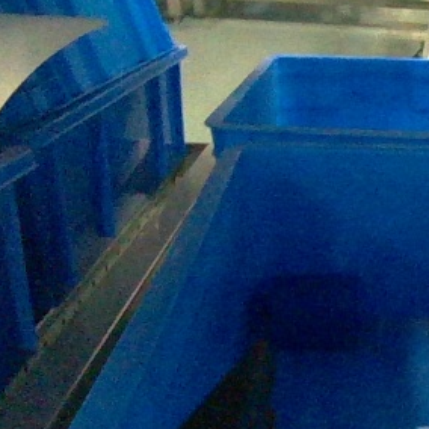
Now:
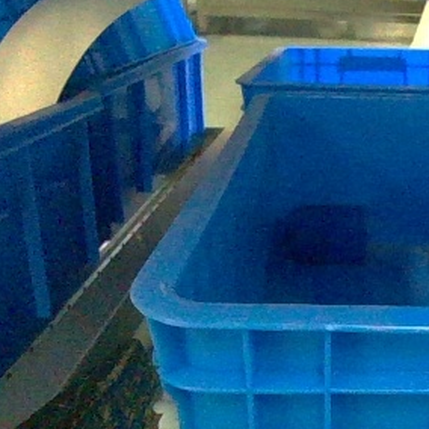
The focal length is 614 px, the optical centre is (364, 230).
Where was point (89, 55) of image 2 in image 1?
[24, 92]
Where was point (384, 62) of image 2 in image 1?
[386, 75]
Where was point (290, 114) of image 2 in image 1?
[267, 169]
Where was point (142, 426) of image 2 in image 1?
on the gripper
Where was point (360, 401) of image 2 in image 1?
out of view
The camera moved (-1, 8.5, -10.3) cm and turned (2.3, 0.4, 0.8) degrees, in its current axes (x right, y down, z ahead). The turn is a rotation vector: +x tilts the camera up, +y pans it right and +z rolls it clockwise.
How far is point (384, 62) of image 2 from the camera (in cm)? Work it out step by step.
Match in image 1: (386, 75)
Lens distortion: small
Corrected for the turn = (386, 75) rotated by (-2.3, -0.4, -0.8) degrees = (380, 101)
Parallax in y = 101 - 62 = 39 px
Pixels from centre = 101 - 230 = -129 px
Depth = (focal length * move down - pixels from centre * move ahead) / parallax = (614 * 8.5 - (-129) * (-10.3)) / 39 = (5219 - 1328.7) / 39 = 3890.3 / 39 = 99.8 cm
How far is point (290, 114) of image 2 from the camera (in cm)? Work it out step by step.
Match in image 1: (267, 169)
Lens distortion: small
Corrected for the turn = (267, 169) rotated by (-2.3, -0.4, -0.8) degrees = (262, 195)
Parallax in y = 195 - 114 = 81 px
Pixels from centre = 195 - 230 = -35 px
Depth = (focal length * move down - pixels from centre * move ahead) / parallax = (614 * 8.5 - (-35) * (-10.3)) / 81 = (5219 - 360.5) / 81 = 4858.5 / 81 = 60.0 cm
